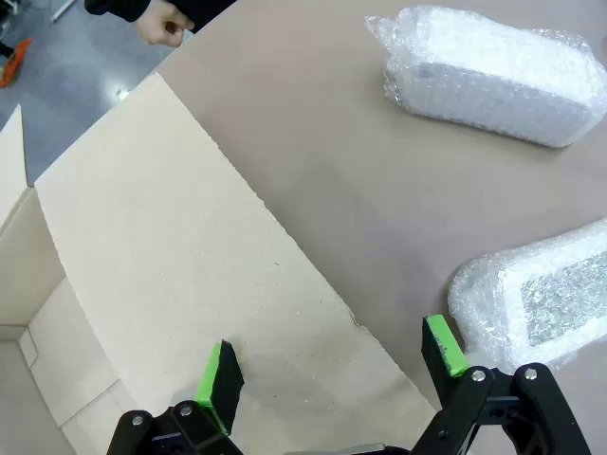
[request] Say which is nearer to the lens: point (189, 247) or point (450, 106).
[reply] That's point (189, 247).
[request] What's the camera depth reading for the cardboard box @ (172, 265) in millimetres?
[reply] 152 mm, roughly.
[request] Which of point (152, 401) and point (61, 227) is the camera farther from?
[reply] It's point (61, 227).
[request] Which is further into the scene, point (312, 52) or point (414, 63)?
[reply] Point (312, 52).
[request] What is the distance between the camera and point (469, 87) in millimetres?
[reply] It's roughly 188 mm from the lens.
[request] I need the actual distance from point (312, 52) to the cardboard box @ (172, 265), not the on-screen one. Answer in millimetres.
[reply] Roughly 222 mm in a straight line.
